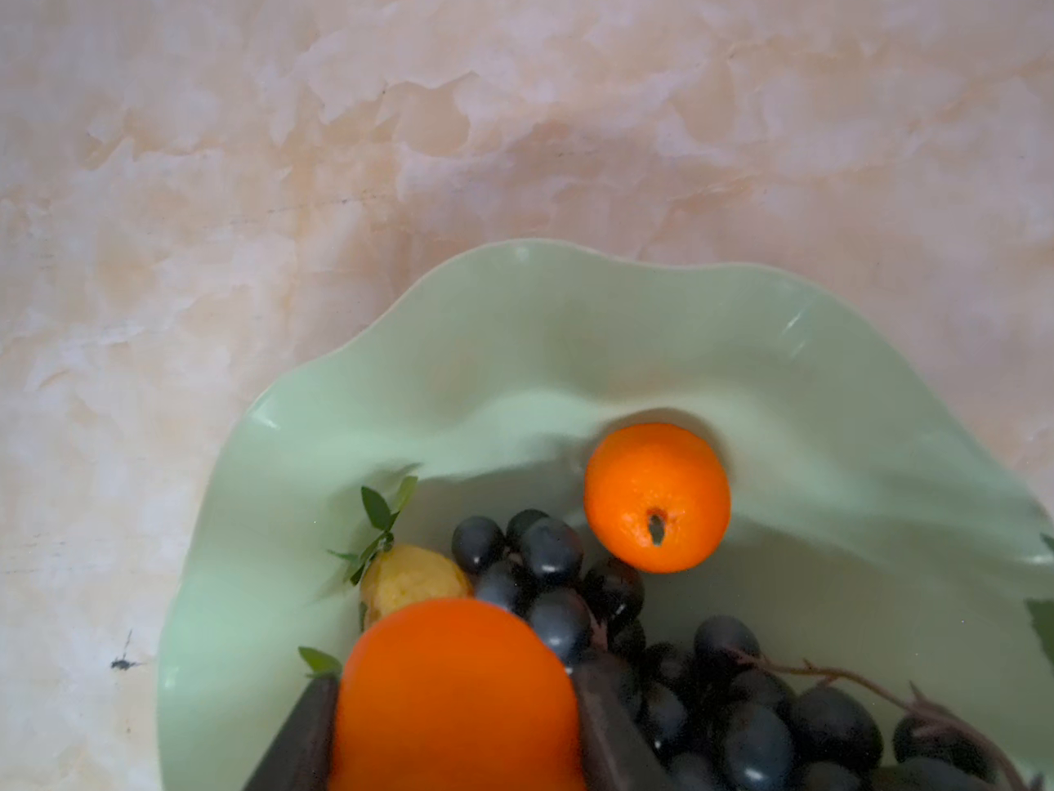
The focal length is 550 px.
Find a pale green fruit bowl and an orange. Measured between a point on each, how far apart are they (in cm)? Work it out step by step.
Pale green fruit bowl: pixel (882, 562), depth ≈ 14.8 cm
Orange: pixel (457, 787), depth ≈ 7.2 cm
Gap across the image ≈ 11.5 cm
Depth gap = 14.8 - 7.2 = 7.6 cm
Straight-line distance = sqrt(gap across the image^2 + depth gap^2) = sqrt(11.5^2 + 7.6^2) = 13.8 cm
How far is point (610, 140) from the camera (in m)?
0.198
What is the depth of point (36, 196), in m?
0.234
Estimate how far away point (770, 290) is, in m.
0.134
